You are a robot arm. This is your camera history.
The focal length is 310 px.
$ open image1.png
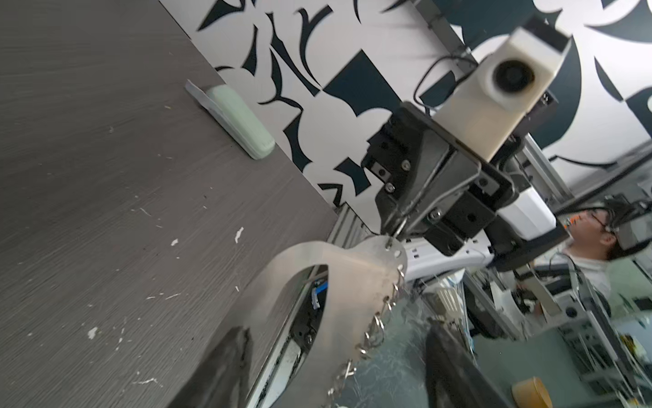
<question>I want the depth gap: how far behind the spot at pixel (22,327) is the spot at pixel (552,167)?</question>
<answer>around 338mm</answer>
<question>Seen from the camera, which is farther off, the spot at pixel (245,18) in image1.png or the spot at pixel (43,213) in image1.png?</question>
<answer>the spot at pixel (245,18) in image1.png</answer>
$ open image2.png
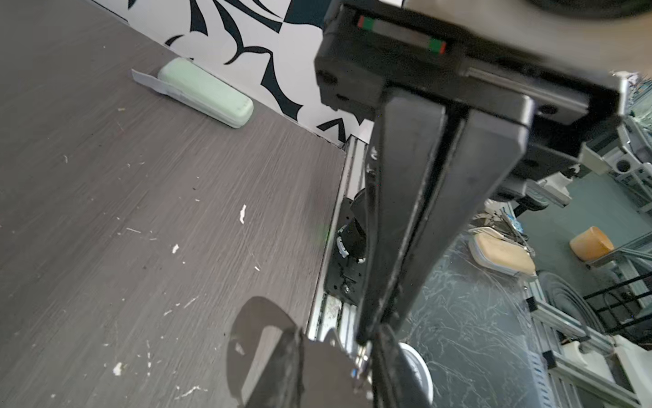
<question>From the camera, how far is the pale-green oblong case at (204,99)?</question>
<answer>around 562mm</answer>
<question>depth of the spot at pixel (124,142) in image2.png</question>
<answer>around 480mm</answer>
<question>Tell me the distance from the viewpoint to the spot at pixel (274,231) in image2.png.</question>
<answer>around 518mm</answer>
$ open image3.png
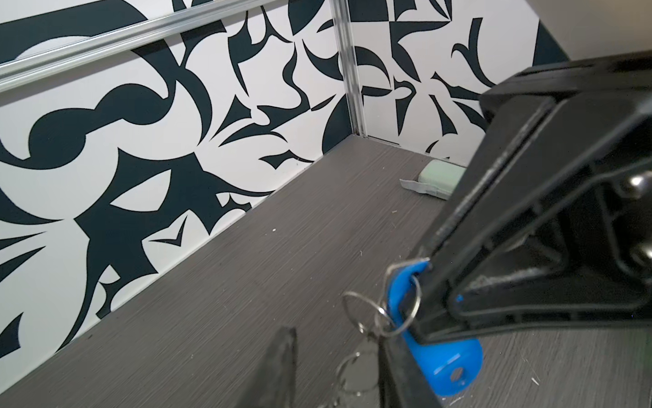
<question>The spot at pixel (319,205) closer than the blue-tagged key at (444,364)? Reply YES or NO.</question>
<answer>NO</answer>
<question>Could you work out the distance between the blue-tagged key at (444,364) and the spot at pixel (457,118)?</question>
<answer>around 732mm</answer>
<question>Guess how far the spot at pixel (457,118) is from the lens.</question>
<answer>around 728mm</answer>
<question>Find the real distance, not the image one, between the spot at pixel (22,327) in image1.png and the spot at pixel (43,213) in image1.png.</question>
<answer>around 116mm</answer>
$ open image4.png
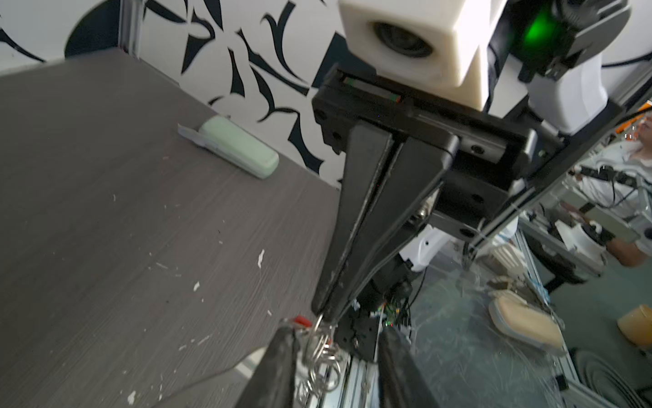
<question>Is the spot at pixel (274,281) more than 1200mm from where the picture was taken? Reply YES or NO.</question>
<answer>NO</answer>
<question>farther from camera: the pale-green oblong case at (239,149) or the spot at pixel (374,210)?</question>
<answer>the pale-green oblong case at (239,149)</answer>
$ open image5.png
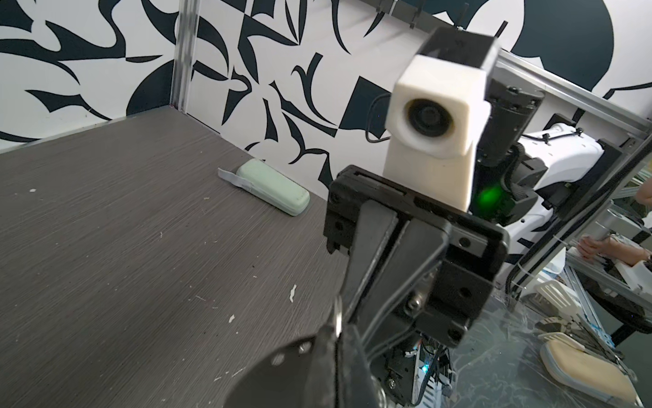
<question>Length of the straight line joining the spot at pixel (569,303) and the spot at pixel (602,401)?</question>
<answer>around 180mm</answer>
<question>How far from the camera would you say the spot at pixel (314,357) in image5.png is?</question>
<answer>around 81mm</answer>
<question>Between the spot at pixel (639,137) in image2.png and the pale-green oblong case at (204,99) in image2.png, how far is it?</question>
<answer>around 790mm</answer>
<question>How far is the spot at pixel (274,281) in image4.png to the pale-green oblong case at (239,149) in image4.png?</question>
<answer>around 271mm</answer>
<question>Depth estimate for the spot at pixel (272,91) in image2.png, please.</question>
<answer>around 737mm</answer>
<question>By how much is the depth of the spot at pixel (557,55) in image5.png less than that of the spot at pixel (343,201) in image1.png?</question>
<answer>321mm</answer>
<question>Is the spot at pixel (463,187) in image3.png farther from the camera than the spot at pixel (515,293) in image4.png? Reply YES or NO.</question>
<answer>NO</answer>
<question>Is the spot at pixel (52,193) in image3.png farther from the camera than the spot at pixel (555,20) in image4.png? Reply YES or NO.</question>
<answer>YES</answer>
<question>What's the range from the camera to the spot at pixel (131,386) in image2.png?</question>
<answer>around 339mm</answer>
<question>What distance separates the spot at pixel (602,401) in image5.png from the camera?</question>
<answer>around 625mm</answer>
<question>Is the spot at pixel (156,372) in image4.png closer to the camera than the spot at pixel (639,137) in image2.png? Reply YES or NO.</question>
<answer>YES</answer>
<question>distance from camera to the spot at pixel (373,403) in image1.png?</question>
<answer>around 578mm</answer>
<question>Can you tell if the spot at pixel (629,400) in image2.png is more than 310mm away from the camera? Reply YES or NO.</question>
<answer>YES</answer>
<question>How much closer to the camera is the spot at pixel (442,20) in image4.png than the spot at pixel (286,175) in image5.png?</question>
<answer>829mm</answer>
